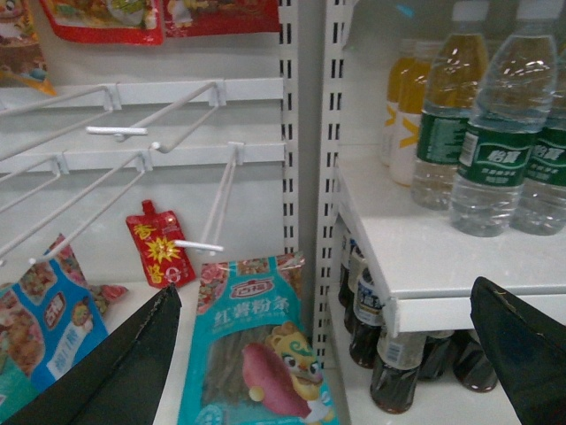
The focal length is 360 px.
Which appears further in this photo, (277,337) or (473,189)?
(277,337)

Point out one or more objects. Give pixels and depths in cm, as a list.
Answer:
- teal sweet-potato-noodle bag (257,355): 48.8 cm

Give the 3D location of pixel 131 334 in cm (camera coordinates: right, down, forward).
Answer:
(-3.5, 2.5, 7.7)

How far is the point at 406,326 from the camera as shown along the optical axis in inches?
12.23

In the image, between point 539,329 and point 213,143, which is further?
point 213,143

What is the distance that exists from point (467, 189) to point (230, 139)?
1.188ft

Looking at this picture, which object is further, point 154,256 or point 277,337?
point 154,256

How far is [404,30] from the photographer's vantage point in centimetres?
51.5

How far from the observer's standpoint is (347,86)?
0.554 metres

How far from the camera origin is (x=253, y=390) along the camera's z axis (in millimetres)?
444

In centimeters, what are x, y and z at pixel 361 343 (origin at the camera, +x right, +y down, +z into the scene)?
(11.4, 19.7, 57.2)

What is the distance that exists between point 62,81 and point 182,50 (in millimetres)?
178

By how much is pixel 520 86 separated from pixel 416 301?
21.3 cm

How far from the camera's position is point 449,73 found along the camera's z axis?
0.372 metres

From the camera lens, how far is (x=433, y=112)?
0.393 m

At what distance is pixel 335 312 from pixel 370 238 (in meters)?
0.358

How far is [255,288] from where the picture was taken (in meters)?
0.622

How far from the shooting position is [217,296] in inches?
25.08
